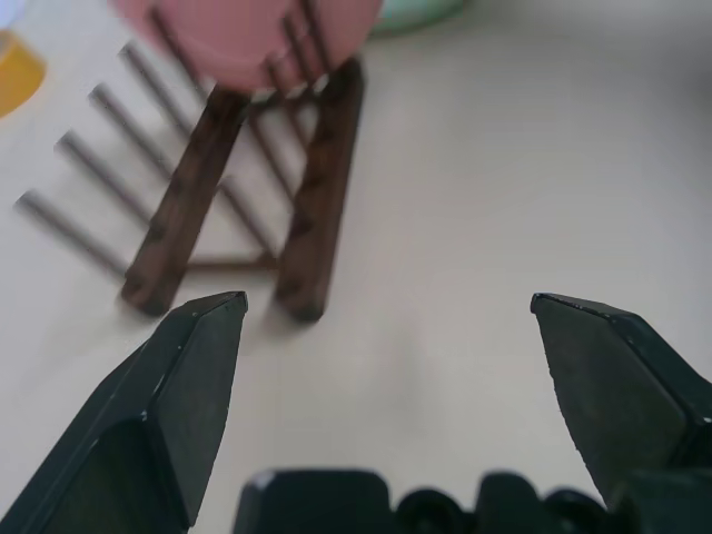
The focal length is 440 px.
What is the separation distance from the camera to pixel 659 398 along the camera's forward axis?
0.211 ft

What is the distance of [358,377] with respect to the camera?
0.191 m

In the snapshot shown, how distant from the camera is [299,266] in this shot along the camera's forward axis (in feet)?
0.702

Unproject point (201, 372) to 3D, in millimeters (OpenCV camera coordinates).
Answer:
(-27, 18, 77)

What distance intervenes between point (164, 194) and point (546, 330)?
26.3 centimetres

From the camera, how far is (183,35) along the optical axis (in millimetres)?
257

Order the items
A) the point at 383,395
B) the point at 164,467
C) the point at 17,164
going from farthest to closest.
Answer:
1. the point at 17,164
2. the point at 383,395
3. the point at 164,467

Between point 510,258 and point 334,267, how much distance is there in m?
0.085

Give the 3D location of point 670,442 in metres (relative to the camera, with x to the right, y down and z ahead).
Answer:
(0.044, 0.025, 0.062)

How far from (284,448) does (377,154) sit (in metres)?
0.170

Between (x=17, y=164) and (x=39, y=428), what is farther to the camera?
(x=17, y=164)

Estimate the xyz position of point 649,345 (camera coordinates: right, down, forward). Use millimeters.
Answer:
(48, 12, 72)

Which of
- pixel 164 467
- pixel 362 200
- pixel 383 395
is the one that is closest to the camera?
pixel 164 467

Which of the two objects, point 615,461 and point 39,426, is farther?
point 39,426

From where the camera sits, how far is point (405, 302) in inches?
8.10

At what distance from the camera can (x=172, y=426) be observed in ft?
0.213

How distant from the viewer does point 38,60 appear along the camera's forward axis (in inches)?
16.60

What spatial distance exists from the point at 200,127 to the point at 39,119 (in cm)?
20.1

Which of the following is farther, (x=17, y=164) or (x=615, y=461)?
(x=17, y=164)

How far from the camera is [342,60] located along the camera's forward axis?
26.9 centimetres

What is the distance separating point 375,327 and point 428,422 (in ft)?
0.159

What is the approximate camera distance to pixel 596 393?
3.14 inches

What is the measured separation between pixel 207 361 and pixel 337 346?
124 mm
